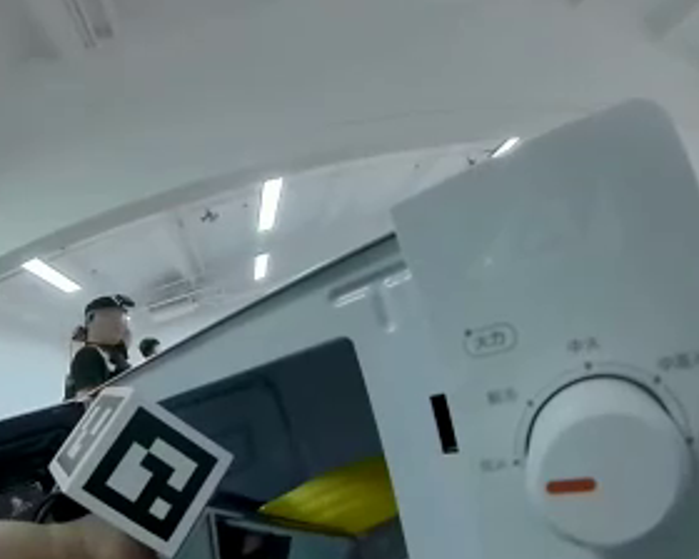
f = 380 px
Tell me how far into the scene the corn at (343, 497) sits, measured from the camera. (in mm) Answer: 234 millimetres
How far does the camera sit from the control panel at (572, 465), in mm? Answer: 78 millimetres
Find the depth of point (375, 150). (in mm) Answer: 2315 millimetres
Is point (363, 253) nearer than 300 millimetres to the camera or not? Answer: Yes
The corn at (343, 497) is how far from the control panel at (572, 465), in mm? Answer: 197 millimetres
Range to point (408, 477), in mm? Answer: 145 millimetres
